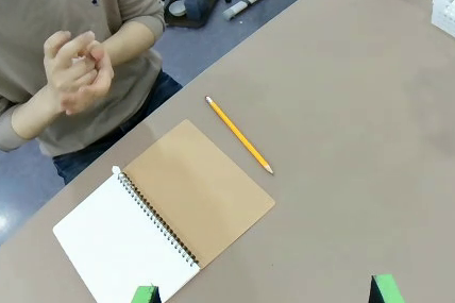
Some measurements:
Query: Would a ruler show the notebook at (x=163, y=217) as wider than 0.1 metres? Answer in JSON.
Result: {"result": true}
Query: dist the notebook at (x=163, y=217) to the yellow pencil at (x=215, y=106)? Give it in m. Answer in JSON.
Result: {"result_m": 0.196}
